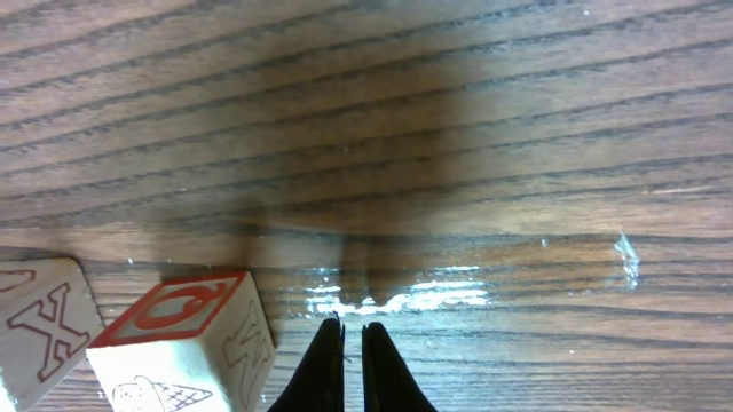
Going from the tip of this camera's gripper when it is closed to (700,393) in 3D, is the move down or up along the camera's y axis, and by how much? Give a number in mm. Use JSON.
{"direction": "down", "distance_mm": 21}

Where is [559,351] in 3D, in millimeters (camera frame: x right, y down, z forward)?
(57, 43, 108)

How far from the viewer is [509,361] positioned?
0.110 m

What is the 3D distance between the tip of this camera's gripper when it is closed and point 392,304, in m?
0.016

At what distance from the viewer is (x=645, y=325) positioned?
0.337 ft

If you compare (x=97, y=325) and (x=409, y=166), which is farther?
(x=97, y=325)

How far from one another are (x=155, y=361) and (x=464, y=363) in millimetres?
84

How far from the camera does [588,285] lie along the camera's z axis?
0.328ft

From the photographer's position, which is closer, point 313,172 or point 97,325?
point 313,172

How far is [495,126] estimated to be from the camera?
0.288ft

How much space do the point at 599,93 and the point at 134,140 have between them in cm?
11.4

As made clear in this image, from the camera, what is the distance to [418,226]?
9.8cm

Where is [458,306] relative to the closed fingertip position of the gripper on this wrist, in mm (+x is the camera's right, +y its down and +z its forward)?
(27, -6, 10)

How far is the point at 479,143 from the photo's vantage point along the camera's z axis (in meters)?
0.089

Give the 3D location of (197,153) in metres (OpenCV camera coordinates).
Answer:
(-0.043, -0.013, 0.096)

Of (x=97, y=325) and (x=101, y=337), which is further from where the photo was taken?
(x=97, y=325)

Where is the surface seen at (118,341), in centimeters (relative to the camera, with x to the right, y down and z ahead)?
(-5.5, 3.1, 8.3)

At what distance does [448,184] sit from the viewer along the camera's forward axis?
93 millimetres

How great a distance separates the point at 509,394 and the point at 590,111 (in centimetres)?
8.6

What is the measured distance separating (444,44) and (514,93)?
0.77 inches

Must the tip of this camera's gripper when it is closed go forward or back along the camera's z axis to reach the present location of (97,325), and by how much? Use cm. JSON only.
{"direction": "forward", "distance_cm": 2.0}

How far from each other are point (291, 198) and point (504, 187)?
54mm

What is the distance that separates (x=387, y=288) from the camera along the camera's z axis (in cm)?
10.5

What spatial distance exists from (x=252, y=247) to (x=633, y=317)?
0.108 metres

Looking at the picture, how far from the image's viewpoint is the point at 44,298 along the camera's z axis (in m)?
0.099
